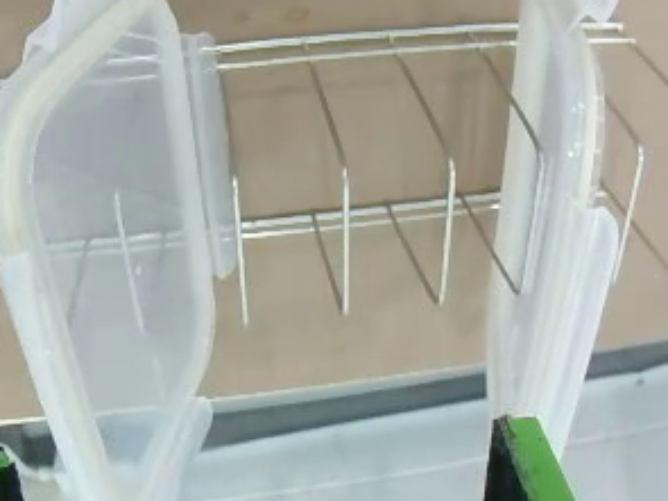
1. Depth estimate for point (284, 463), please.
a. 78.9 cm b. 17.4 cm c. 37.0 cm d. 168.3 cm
d. 168.3 cm
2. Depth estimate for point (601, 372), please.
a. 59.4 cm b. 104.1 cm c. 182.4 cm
c. 182.4 cm
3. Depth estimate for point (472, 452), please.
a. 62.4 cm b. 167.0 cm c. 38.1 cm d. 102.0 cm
b. 167.0 cm
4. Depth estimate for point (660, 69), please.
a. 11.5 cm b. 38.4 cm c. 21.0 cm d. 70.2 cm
b. 38.4 cm
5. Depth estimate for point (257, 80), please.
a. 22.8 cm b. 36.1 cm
b. 36.1 cm
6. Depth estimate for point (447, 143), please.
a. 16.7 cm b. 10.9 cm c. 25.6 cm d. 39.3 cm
d. 39.3 cm
